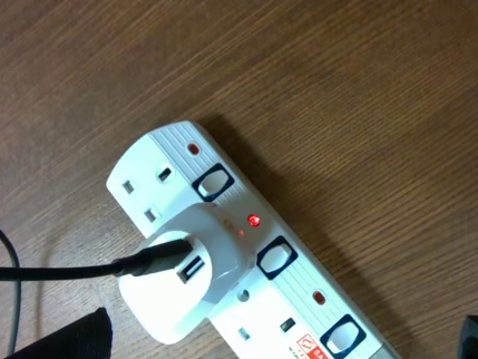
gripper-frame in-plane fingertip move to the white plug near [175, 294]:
0.05 m left, 0.04 m down
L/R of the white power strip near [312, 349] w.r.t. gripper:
right
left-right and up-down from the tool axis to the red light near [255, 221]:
0.02 m left, 0.02 m down
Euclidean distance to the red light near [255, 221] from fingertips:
0.11 m
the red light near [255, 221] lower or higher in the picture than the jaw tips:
higher
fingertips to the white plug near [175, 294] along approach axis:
0.06 m
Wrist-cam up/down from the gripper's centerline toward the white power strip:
down
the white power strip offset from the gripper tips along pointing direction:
0.07 m
